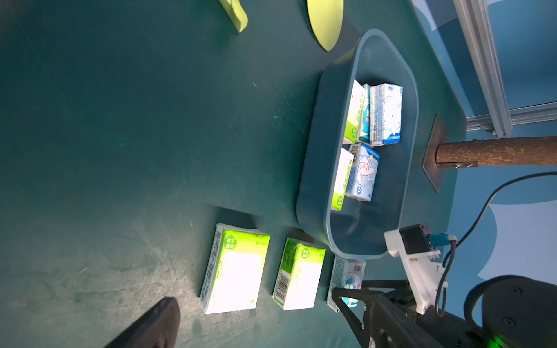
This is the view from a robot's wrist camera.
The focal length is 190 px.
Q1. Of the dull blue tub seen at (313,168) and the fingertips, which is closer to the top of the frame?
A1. The dull blue tub seen at (313,168).

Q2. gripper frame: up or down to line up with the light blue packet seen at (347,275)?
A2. down

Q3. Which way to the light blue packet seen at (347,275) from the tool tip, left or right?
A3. right

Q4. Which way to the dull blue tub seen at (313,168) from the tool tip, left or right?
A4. right

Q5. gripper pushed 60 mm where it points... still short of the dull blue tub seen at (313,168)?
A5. Yep.

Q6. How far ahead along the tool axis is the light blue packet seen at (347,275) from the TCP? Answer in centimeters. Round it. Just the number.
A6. 13

